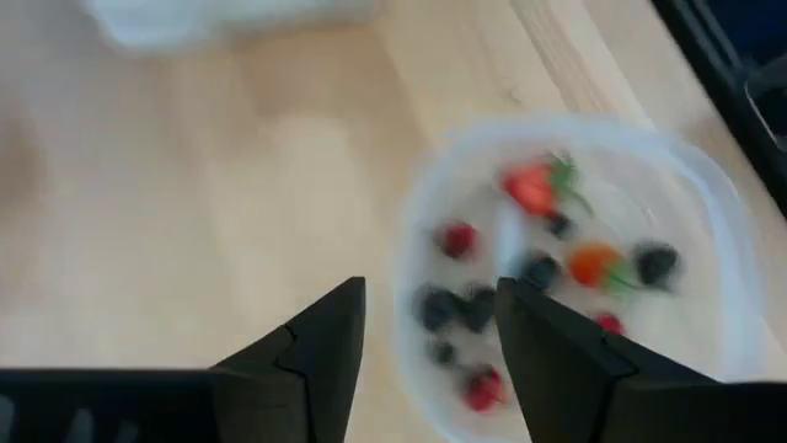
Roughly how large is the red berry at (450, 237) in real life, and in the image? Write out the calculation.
True size ≈ 2.3 cm
Endpoints: (437, 233), (475, 245)
Apparent size = sqrt((475 - 437)^2 + (245 - 233)^2) = 40 px
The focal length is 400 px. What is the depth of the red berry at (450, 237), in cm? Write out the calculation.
Distance from the camera = focal length * true size / apparent size = 400 * 2.3 / 40 = 23.0 cm
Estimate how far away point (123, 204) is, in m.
0.24
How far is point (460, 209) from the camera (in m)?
0.24
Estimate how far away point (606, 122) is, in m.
0.25
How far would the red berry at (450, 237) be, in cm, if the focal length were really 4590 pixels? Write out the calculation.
Distance from the camera = focal length * true size / apparent size = 4590 * 2.3 / 40 = 263.9 cm
